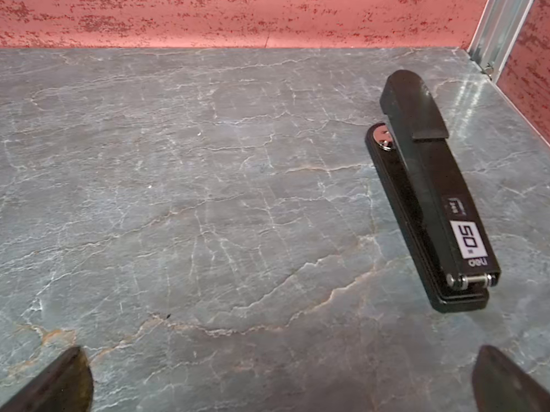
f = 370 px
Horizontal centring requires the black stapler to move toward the left.
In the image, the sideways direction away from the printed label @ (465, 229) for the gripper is left.
